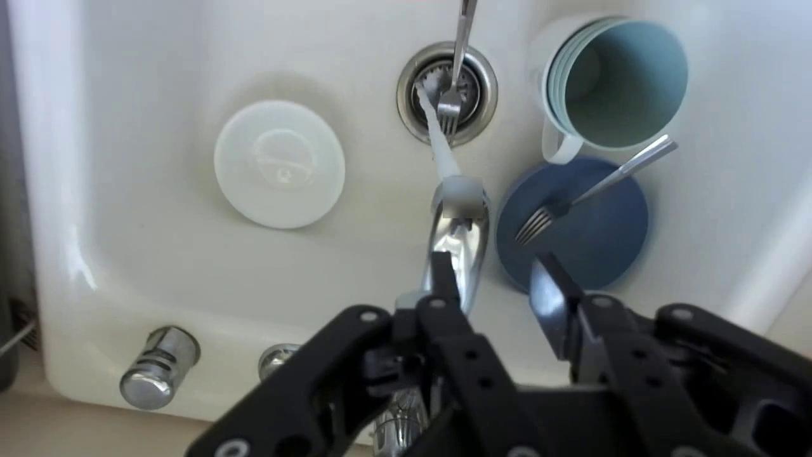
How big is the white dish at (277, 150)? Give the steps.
True span ≈ 13.5 cm
Opposite edges: (214, 164), (344, 164)
Span in the image = 344 - 214 = 130 px
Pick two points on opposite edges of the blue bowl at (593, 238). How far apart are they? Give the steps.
True span ≈ 16.2 cm
Opposite edges: (497, 226), (648, 222)
Span in the image = sqrt((648 - 497)^2 + (226 - 222)^2) = 151 px
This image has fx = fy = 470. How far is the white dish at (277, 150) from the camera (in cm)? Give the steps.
Distance = focal length * true span / span in the image = 470 * 13.5 / 130 = 48.8 cm
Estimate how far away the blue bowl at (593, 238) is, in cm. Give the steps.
Distance = focal length * true span / span in the image = 470 * 16.2 / 151 = 50.4 cm
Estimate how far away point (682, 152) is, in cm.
49.6
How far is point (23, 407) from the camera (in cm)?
42.0
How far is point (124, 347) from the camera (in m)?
0.402
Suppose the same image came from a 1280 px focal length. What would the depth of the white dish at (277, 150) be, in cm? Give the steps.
Distance = focal length * true span / span in the image = 1280 * 13.5 / 130 = 132.9 cm
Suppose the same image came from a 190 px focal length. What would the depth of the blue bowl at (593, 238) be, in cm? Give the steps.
Distance = focal length * true span / span in the image = 190 * 16.2 / 151 = 20.4 cm
